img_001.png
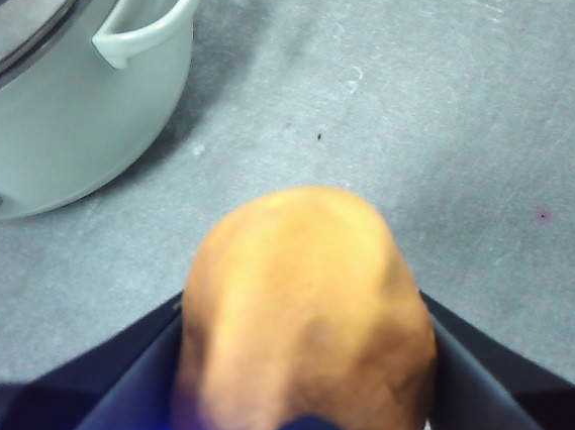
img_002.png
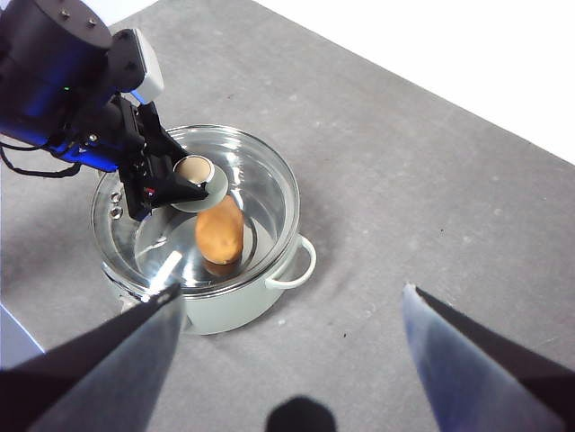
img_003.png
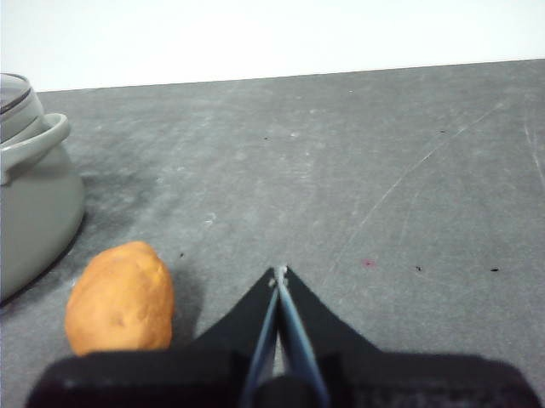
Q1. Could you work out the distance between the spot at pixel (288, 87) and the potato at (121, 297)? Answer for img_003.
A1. About 54.7 cm, straight-line.

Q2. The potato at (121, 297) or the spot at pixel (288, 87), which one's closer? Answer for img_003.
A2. It looks like the potato at (121, 297) is nearer.

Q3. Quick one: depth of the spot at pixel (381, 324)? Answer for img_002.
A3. Depth: 55.2 cm.

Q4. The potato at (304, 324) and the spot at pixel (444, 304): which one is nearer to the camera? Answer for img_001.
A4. The potato at (304, 324) sits closer.

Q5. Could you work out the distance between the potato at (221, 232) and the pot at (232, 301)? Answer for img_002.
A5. Estimated: 8.9 cm.

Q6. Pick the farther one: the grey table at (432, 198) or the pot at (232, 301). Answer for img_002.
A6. The grey table lies farther out.

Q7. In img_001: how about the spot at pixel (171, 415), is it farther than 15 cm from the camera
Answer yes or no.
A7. No.

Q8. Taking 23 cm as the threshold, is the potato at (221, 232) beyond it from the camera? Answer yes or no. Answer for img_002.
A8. Yes.

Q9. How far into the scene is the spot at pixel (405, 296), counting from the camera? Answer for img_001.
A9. 9.5 cm from the camera.

